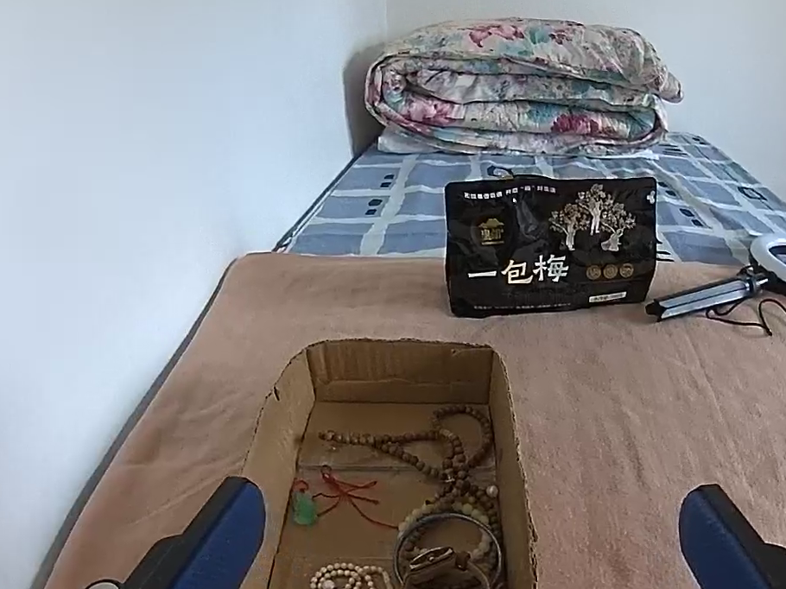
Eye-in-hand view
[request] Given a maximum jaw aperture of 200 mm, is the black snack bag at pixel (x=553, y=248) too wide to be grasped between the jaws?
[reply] No
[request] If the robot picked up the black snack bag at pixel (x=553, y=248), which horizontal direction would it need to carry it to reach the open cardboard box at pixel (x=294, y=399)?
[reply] Left
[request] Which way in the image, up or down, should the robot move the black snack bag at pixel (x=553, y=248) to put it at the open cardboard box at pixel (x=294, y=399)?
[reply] Down
